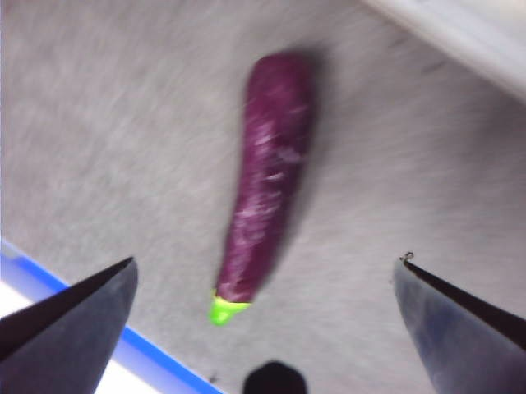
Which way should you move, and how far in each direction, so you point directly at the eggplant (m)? 0.001 m to the left / 0.007 m up
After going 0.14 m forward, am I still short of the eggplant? no
